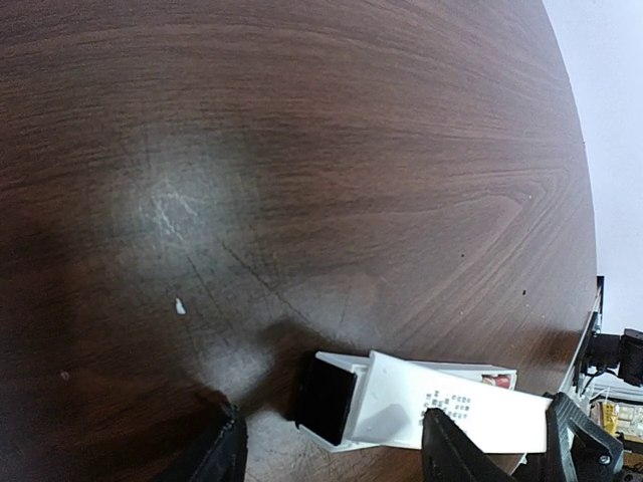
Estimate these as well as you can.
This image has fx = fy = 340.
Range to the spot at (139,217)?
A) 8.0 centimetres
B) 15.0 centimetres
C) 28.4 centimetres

A)

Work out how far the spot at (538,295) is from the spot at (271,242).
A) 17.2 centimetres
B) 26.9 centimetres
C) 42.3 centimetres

B)

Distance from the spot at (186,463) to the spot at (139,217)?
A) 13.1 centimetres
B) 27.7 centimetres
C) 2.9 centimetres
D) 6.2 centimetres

D)

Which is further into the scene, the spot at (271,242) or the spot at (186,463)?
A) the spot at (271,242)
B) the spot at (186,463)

A)

